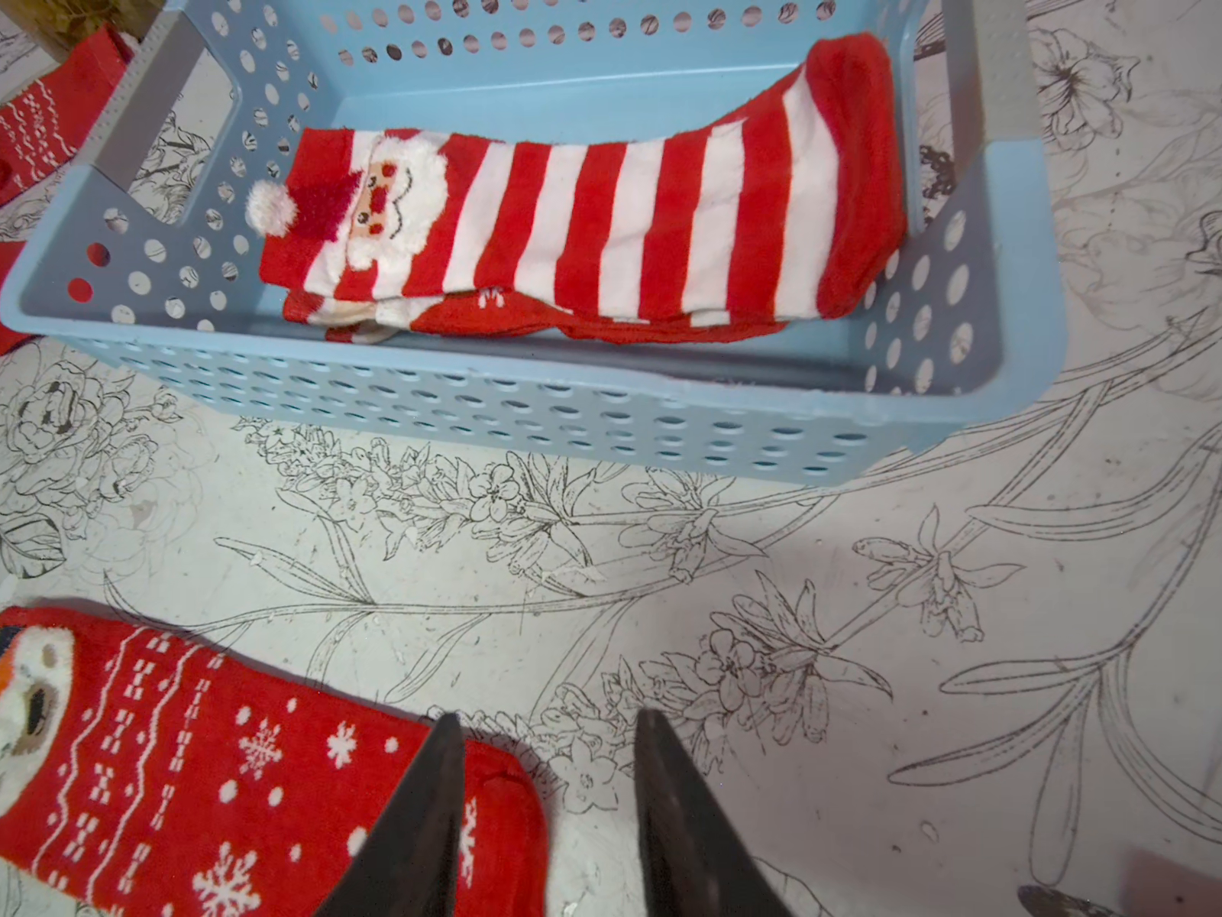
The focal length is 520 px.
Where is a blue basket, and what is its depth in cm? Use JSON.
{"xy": [786, 406], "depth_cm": 10.9}
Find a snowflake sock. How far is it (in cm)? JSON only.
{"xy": [740, 221], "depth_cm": 17.1}
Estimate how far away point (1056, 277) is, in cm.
10.4
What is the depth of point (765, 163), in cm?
17.7
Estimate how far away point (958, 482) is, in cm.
17.2
